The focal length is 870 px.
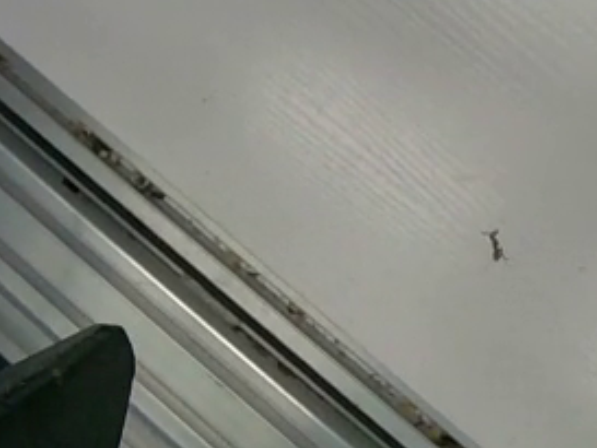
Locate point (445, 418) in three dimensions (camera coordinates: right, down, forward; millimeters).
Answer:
(60, 80, 351)

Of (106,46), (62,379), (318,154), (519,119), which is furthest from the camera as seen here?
(106,46)

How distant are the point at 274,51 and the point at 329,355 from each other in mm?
129

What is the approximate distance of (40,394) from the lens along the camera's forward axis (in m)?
0.117

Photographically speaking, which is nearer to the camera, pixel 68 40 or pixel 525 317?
pixel 525 317

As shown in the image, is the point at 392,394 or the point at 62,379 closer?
the point at 62,379

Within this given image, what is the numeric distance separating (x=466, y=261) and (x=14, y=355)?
0.234m

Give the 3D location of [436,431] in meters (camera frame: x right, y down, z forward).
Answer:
(0.058, 0.086, 0.355)

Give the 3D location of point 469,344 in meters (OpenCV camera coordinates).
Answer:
(0.068, 0.048, 0.341)

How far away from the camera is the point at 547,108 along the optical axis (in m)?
0.311

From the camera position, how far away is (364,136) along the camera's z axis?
1.128 ft

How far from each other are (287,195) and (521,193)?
9.8 cm

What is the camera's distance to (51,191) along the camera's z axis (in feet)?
1.352

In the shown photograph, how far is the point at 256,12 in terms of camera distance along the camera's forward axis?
13.93 inches

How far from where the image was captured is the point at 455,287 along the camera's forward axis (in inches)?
13.33

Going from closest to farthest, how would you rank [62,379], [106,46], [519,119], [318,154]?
1. [62,379]
2. [519,119]
3. [318,154]
4. [106,46]

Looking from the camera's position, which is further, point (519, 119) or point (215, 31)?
point (215, 31)

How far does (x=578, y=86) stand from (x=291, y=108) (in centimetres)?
11.5

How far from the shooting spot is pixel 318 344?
37.1 centimetres

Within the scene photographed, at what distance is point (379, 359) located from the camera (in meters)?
0.359

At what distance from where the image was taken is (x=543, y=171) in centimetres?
31.6

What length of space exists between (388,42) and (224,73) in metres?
0.073

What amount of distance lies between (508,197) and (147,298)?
0.172 metres
